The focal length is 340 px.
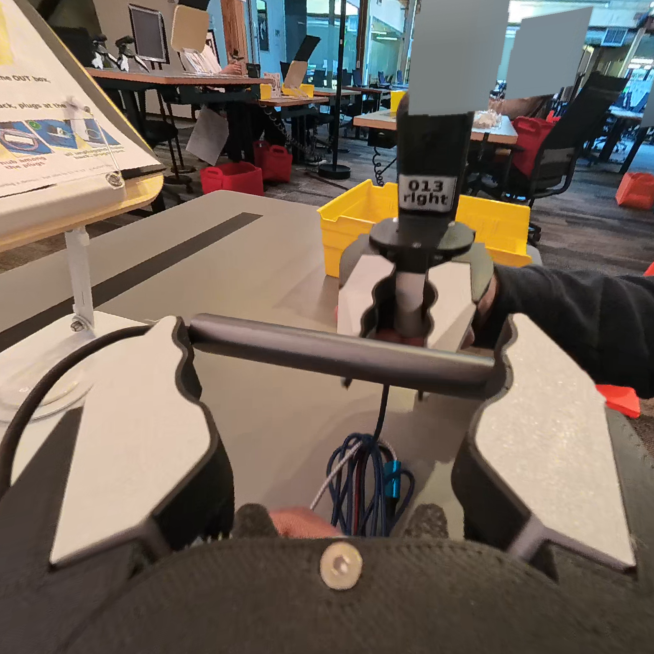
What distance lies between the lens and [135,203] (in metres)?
0.311

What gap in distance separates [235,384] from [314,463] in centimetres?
12.0

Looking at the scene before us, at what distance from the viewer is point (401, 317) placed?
0.781 ft

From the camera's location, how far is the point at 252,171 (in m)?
2.879

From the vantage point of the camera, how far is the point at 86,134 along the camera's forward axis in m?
0.297

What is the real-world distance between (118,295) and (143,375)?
446mm

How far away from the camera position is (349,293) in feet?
0.642

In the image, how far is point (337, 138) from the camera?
140.81 inches

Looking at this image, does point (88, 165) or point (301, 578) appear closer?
point (301, 578)

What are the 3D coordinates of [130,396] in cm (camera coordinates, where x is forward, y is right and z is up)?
(8.5, -4.8, -1.7)

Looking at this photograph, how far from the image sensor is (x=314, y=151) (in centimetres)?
431.5

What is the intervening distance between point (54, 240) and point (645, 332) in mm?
2814

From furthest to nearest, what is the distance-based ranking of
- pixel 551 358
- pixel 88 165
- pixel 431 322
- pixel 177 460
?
pixel 88 165, pixel 431 322, pixel 551 358, pixel 177 460

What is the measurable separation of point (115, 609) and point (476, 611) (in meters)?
0.048

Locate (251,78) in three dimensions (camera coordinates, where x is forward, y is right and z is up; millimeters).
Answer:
(2473, -529, 1778)

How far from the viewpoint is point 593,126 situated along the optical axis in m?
2.030

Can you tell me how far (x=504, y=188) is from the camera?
224.3 centimetres

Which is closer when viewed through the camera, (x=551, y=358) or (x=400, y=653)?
(x=400, y=653)

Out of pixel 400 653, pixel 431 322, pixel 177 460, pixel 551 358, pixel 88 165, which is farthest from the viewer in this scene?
pixel 88 165

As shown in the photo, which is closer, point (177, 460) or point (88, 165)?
point (177, 460)

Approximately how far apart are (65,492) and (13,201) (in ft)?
0.816

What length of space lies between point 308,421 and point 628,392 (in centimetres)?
150.8

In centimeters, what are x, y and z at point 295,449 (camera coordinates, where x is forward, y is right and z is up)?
(28.8, -2.6, -10.5)
